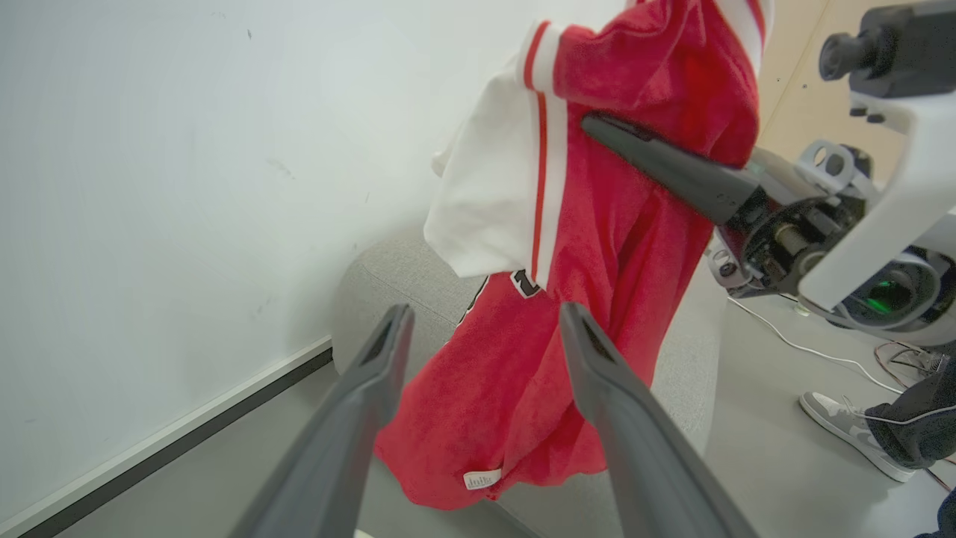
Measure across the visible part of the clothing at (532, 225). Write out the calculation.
True span ≈ 14.2 cm
Edges: (441, 186), (683, 290)
Span in pixels = √((683 − 441)² + (290 − 186)²) = 263 px
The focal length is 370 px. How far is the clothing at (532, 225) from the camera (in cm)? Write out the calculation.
Distance = focal length × true span ÷ span in pixels = 370 × 14.2 ÷ 263 = 20.0 cm
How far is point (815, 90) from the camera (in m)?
1.236
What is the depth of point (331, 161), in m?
0.603
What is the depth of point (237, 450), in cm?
60.8
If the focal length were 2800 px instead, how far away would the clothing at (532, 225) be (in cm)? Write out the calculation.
Distance = focal length × true span ÷ span in pixels = 2800 × 14.2 ÷ 263 = 151.2 cm
